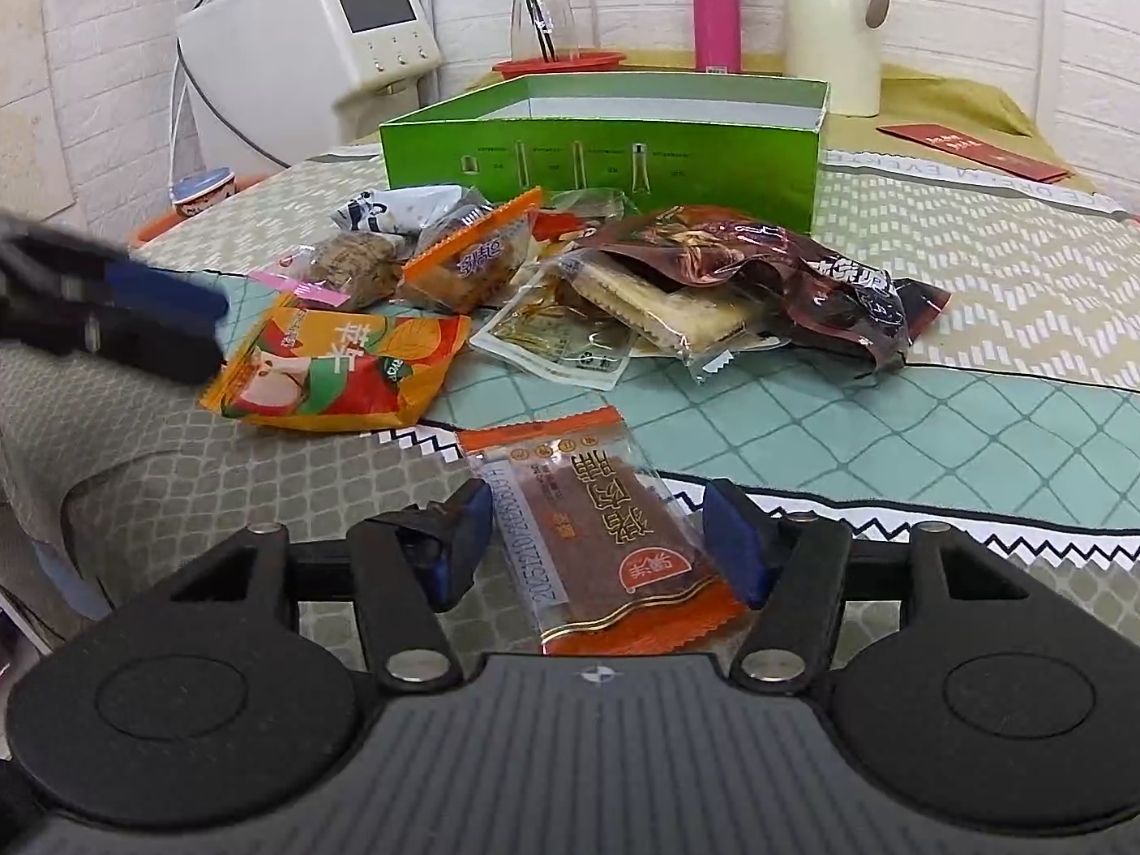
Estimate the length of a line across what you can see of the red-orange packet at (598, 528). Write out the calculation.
Real span: about 4.4 cm
Edges: (510, 564), (673, 498)
Span in the image = sqrt((673 - 510)^2 + (564 - 498)^2) = 176 px
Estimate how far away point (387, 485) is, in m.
0.182
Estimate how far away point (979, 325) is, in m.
0.236
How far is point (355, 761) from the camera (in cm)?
4.0
